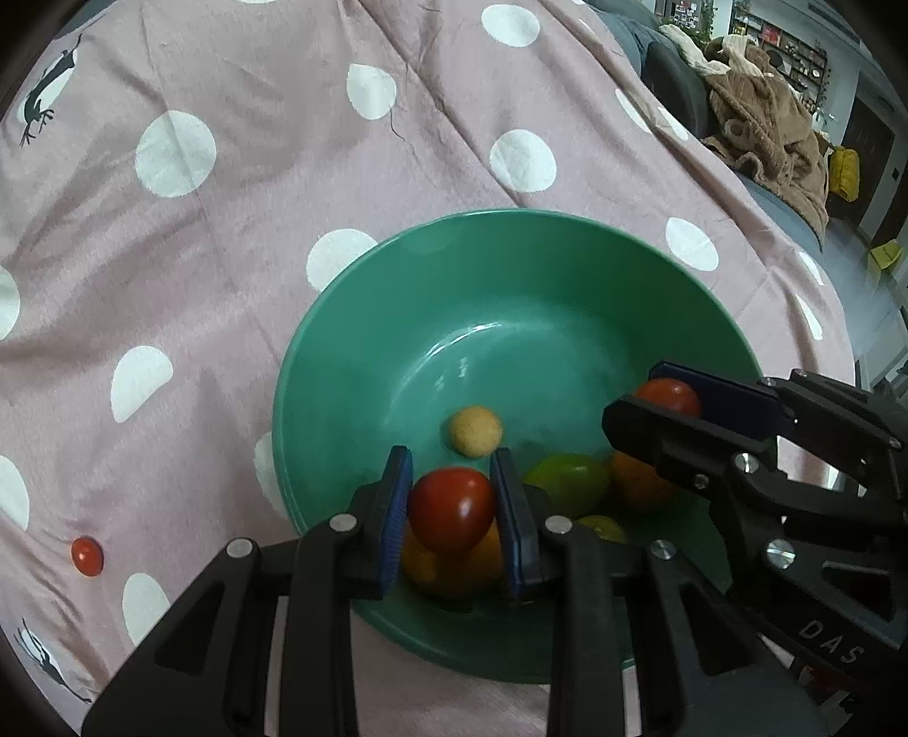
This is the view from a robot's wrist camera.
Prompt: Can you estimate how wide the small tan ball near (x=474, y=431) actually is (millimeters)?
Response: 29 mm

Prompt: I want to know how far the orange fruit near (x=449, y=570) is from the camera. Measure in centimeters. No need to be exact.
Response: 12 cm

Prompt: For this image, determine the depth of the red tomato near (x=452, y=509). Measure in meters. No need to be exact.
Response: 0.10 m

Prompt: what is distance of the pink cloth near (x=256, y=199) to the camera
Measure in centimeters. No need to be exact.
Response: 23 cm

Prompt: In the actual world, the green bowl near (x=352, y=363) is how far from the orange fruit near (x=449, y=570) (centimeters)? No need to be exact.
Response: 10 cm

